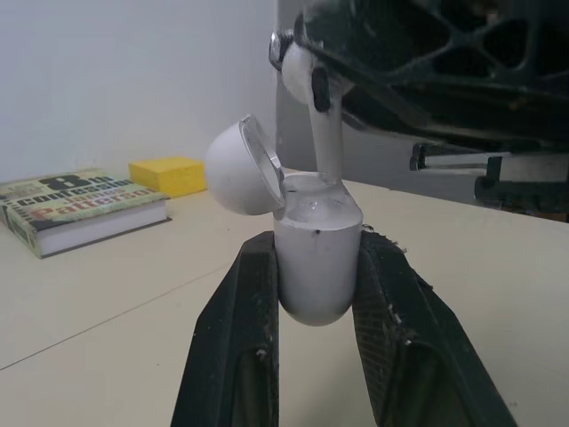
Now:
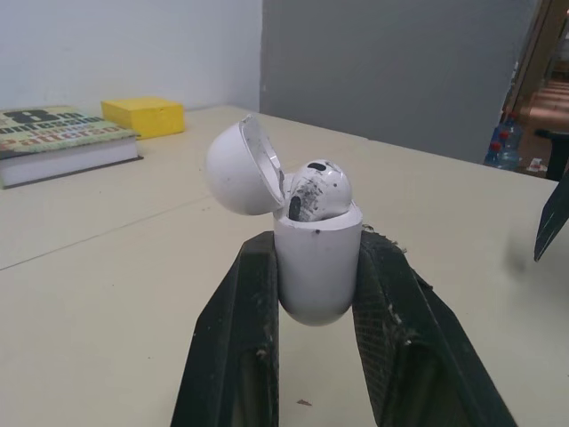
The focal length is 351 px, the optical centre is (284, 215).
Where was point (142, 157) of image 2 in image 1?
[171, 219]
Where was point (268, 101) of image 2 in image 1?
[285, 154]
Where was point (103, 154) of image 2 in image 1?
[134, 217]
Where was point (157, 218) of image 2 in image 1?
[192, 284]
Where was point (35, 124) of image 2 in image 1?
[69, 190]
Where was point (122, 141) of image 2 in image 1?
[152, 204]
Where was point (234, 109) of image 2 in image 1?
hidden
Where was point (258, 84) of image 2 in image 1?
[274, 138]
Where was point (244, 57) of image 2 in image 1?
[261, 113]
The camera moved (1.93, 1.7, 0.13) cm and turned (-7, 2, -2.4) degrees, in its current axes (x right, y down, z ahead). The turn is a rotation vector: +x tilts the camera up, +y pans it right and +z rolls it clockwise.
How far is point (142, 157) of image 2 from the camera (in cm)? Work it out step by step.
In image 1: (171, 219)
Lens distortion: small
Without the rotation = (171, 219) rotated by (7, -2, 2.4) degrees = (157, 171)
Shift in x = 157 - 142 = 15 px
Pixels from centre = 157 - 284 = -127 px
Depth = (focal length * move right - pixels from centre * move ahead) / shift = (351 * 1.93 - (-127) * 0.13) / 15 = (677.43 - (-16.51)) / 15 = 693.94 / 15 = 46.3 cm
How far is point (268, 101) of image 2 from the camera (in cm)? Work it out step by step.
In image 1: (285, 154)
Lens distortion: small
Without the rotation = (285, 154) rotated by (7, -2, 2.4) degrees = (276, 108)
Shift in x = 276 - 268 = 8 px, too small to triangulate
Depth ~ 89.3 cm
